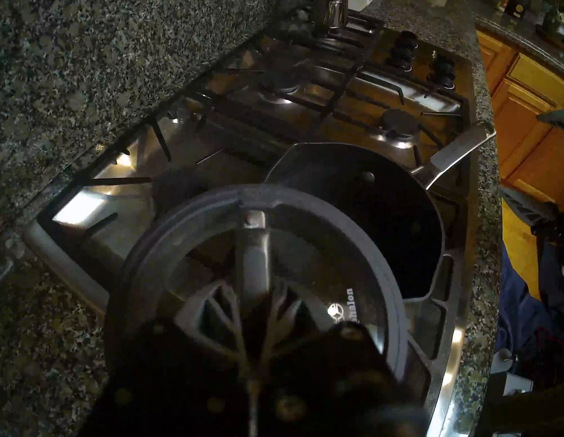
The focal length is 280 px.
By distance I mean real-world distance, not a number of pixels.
What distance is there between the point at x=300, y=132 and the point at x=380, y=199?
6.9 inches
How far away from the viewer does the point at x=173, y=217 sit?
5.5 inches
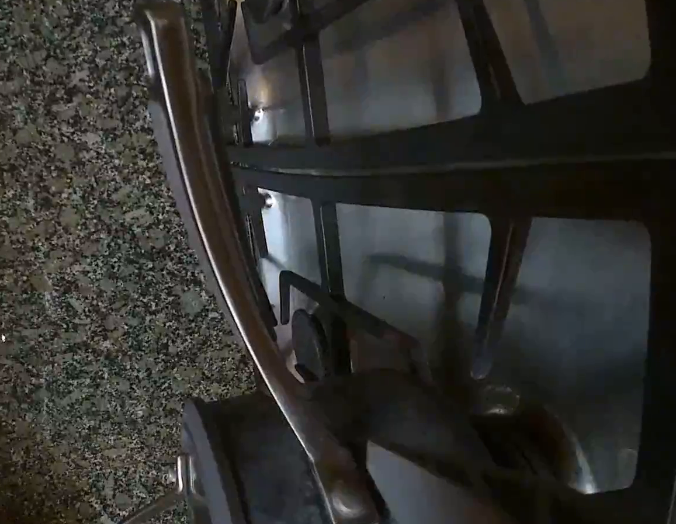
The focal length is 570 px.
What distance is there between the point at x=302, y=200 and the point at x=569, y=261?
9.0 inches
How far away from the viewer does the point at x=302, y=200 sit?
15.1 inches
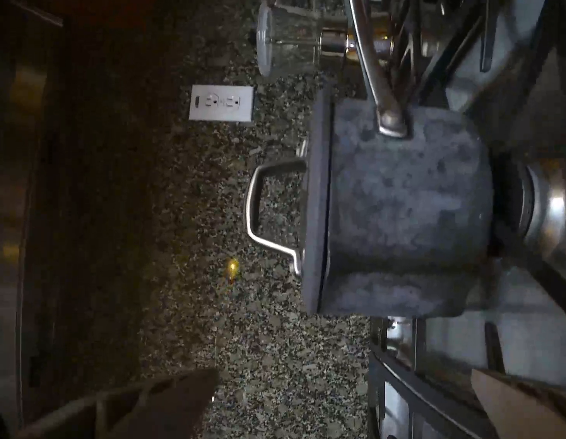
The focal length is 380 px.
What distance is there between the point at x=221, y=292 and the point at x=371, y=63?
20.1 inches
How far away from the viewer does the point at x=544, y=59 sit?
6.9 inches
